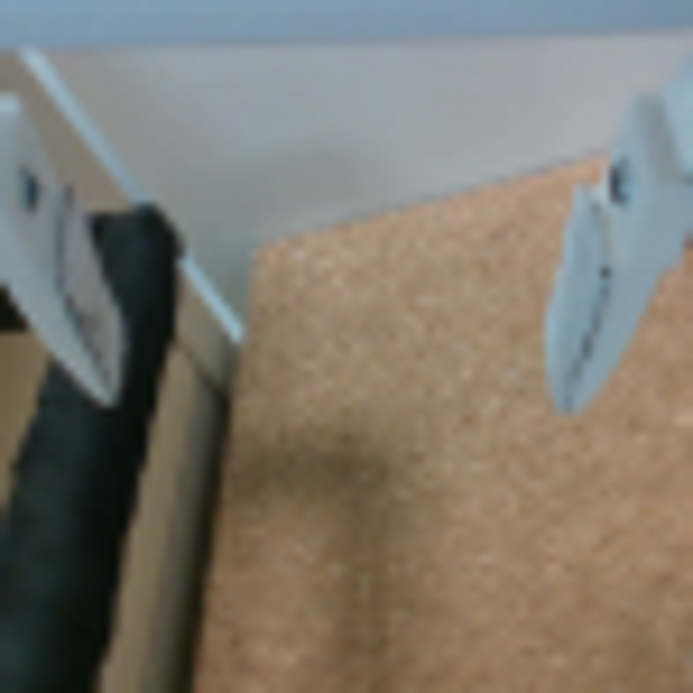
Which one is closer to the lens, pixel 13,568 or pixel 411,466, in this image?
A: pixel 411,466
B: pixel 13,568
B
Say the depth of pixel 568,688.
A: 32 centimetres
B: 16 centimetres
A
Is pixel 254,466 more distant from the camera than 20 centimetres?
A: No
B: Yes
B
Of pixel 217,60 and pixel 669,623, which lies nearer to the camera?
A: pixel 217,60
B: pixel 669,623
B
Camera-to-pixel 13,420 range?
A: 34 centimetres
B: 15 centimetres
A
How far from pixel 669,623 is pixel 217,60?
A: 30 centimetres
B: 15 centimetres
A
